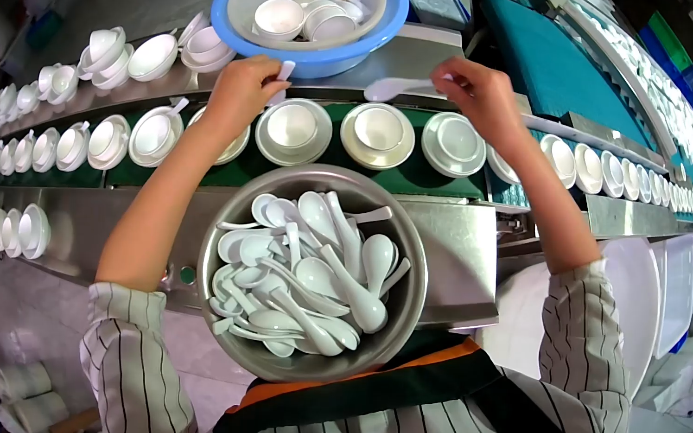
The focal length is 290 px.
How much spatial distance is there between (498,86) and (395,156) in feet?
0.784

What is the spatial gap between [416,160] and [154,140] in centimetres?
51.1

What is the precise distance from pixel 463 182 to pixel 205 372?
1417mm

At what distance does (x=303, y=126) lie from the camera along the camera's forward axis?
454mm

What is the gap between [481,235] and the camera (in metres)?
0.421

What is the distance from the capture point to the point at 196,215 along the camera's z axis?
48.7cm

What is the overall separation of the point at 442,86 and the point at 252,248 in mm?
287

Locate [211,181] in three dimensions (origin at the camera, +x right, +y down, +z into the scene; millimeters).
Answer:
(-237, -61, 461)

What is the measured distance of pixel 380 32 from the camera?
1.194 feet

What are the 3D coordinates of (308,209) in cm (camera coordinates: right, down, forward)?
(-4.5, -0.9, 33.5)

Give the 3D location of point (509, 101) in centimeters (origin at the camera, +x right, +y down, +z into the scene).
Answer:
(16.6, -11.2, 23.5)

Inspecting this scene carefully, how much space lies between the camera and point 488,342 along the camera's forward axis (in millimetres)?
1024

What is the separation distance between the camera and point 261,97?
283 millimetres

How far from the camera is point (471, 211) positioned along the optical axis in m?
0.427

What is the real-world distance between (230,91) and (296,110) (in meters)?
0.200

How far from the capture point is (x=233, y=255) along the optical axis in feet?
1.047

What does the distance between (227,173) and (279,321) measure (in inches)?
10.92

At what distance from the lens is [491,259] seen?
0.413 metres
